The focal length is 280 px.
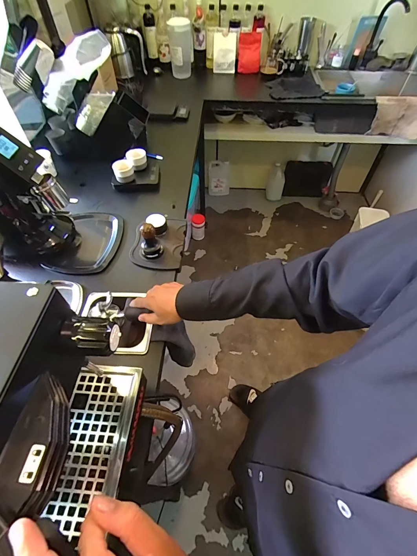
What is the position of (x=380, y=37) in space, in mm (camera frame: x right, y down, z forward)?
(1022, -1425, 1659)

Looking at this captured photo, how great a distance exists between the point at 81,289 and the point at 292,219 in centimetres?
199.7

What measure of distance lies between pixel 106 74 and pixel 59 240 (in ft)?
2.89

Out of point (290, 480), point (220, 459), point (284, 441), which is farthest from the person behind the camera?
point (220, 459)

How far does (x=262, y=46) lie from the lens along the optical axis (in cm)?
157.7

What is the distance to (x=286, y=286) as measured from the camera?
436 millimetres

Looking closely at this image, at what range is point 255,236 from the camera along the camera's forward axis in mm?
2293

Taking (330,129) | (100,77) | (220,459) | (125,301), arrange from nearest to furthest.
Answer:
(125,301)
(100,77)
(220,459)
(330,129)

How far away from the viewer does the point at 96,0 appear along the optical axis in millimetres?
1395

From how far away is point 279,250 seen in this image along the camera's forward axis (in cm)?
218.1

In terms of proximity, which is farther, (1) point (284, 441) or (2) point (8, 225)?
(2) point (8, 225)

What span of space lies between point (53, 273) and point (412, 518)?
0.84 m

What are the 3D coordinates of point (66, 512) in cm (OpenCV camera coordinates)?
(-20.3, 33.4, 39.8)

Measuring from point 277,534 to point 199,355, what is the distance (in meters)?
1.27

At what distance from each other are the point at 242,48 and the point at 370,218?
136.2 centimetres

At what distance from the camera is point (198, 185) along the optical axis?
6.674 feet

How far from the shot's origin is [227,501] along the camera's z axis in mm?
1155

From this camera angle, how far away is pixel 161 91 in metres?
1.62

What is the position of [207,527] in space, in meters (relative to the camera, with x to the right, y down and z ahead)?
(-0.004, 1.055, 1.184)

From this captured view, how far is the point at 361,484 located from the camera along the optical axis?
0.20 metres

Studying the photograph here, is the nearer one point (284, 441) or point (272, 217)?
point (284, 441)

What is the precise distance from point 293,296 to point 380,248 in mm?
148

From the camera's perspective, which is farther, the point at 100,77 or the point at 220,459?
the point at 220,459
